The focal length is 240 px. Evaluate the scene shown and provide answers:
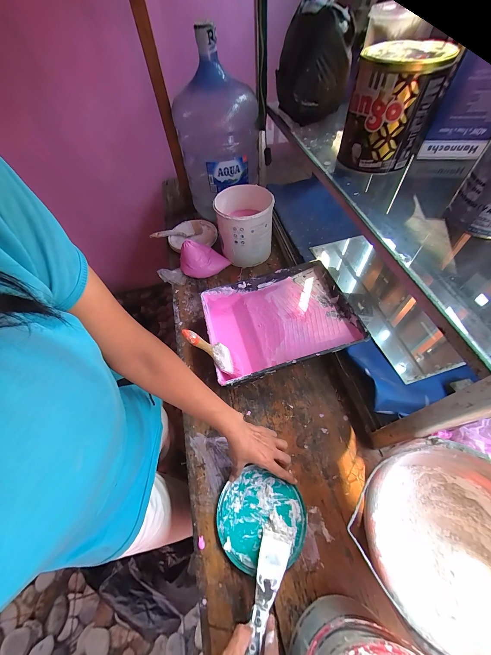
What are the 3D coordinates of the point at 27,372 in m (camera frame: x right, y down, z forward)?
(-0.156, 0.032, 0.173)

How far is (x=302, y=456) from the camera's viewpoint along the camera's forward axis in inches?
19.80

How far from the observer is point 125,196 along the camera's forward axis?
125.8cm

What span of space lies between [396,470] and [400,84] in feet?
2.056

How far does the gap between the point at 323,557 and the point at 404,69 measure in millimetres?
795

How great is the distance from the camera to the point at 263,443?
449 mm

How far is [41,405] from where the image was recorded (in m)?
0.183

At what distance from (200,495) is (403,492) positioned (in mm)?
367

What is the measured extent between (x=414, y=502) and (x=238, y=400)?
14.53 inches

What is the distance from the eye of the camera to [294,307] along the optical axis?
0.651 metres

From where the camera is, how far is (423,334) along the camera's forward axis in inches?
40.86

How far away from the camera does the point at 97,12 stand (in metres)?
0.662

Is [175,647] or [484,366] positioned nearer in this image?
[484,366]

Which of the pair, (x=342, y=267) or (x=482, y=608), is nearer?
(x=482, y=608)

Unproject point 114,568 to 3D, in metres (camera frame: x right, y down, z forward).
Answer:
(-0.403, 0.741, 0.741)

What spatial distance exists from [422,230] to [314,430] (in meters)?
0.433

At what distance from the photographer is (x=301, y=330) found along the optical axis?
0.606 meters

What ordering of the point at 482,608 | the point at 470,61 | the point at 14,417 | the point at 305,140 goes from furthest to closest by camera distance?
1. the point at 305,140
2. the point at 470,61
3. the point at 482,608
4. the point at 14,417

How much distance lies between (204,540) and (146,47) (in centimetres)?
116.3

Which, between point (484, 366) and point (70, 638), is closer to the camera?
point (484, 366)

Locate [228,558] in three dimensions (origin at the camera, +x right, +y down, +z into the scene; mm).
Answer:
(-29, 396, 414)

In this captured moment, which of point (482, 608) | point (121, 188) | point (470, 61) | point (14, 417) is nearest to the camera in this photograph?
point (14, 417)

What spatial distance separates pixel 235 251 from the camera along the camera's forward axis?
0.783 meters
